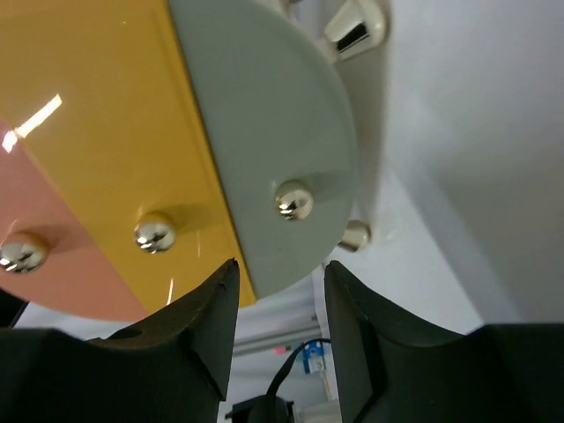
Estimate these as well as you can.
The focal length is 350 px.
Question: Find the depth of the small silver knob at pixel (24, 251). (in mm) Leave out the unit.
Answer: 180

Question: Quick one: lateral offset from the jaws to the small chrome knob at pixel (294, 198) (mm)?
Answer: 7 to the right

Question: left or right of the gripper, the small silver knob at pixel (24, 251)?
Answer: left

Question: Measured only along the gripper's pointing direction, how far away from the fingertips is the small chrome knob at pixel (294, 198) (mm)? Leave out the unit.
Answer: 52

